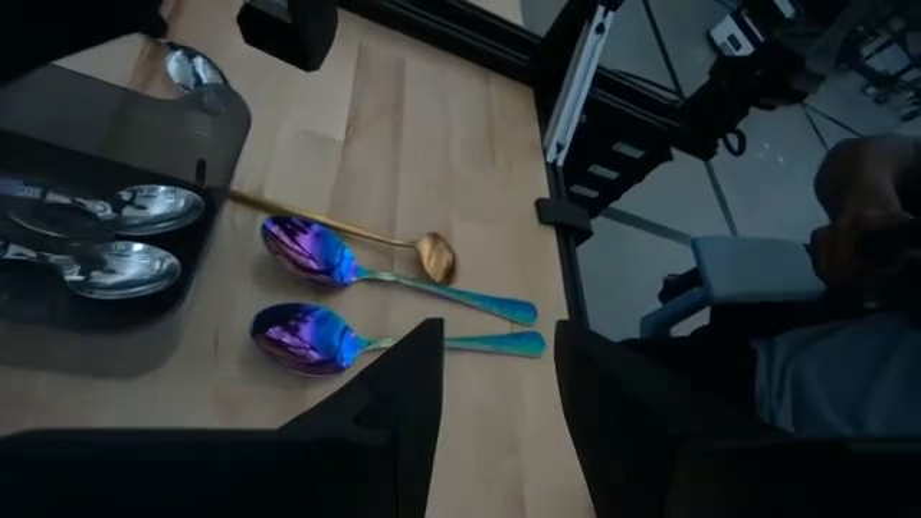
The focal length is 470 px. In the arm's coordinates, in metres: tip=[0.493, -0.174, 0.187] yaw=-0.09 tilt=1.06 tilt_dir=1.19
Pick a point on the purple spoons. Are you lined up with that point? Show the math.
Purple spoons: at (311, 252)
Going straight down, the gripper lands at: (324, 487)
Gap right in the image ~ -0.037 m
Gap up in the image ~ 0.118 m
Image right, in the arm's axes = (cos(yaw), sin(yaw)) = (cos(-0.09), sin(-0.09)) = (0.996, -0.090)
Image up, in the arm's axes = (-sin(yaw), cos(yaw)) = (0.090, 0.996)
Move = gap right * image right + gap up * image up = -0.037 * (0.996, -0.090) + 0.118 * (0.090, 0.996) = (-0.026, 0.121) m
Target = tip + move = (0.493, -0.174) + (-0.026, 0.121) = (0.467, -0.053) m
Distance to move = sqrt((-0.026)**2 + 0.121**2) = 0.124 m
Lined up (within 0.02 m)? 0.124 >= 0.02, so no
